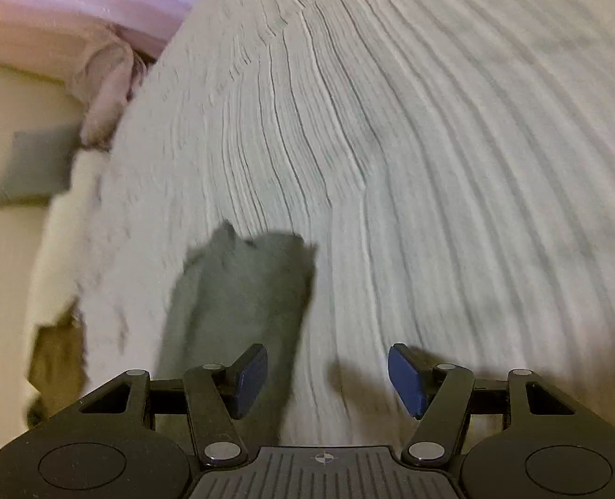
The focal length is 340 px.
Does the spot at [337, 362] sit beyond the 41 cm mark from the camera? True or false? false
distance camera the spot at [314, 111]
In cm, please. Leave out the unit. 22.7
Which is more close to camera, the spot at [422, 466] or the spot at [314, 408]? spot at [422, 466]
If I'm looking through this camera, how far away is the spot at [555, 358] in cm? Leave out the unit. 9.2
